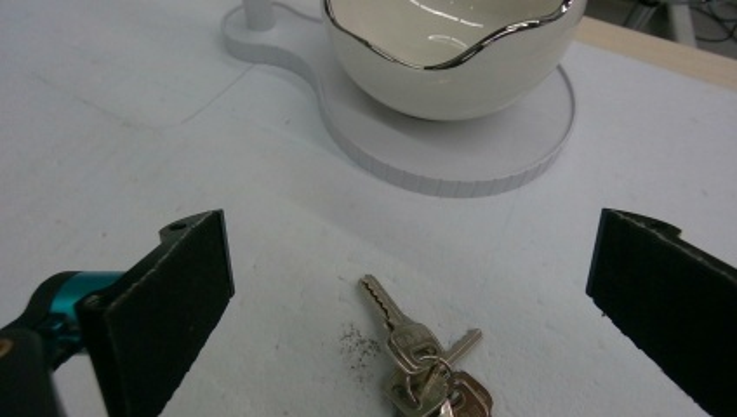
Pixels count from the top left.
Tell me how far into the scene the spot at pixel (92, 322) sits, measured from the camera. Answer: about 5.5 centimetres
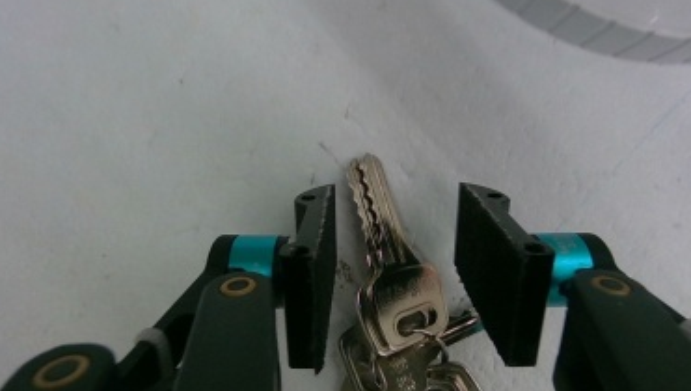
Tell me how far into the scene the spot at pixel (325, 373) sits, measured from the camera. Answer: about 11.7 centimetres
